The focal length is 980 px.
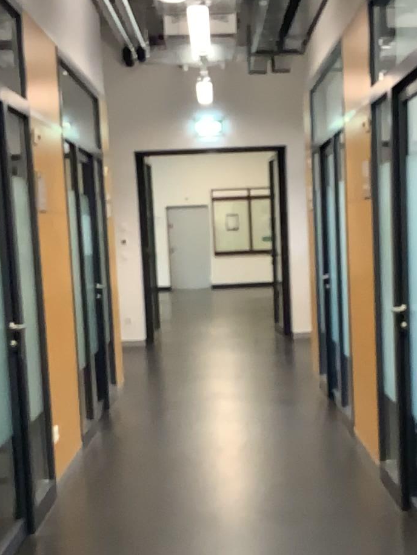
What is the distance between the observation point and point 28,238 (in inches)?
197

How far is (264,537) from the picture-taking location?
4403 mm

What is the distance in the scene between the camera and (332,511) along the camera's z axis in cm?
477

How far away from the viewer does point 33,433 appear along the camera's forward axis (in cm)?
496

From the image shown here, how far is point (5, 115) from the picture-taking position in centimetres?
472

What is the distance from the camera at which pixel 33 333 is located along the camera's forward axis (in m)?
5.05
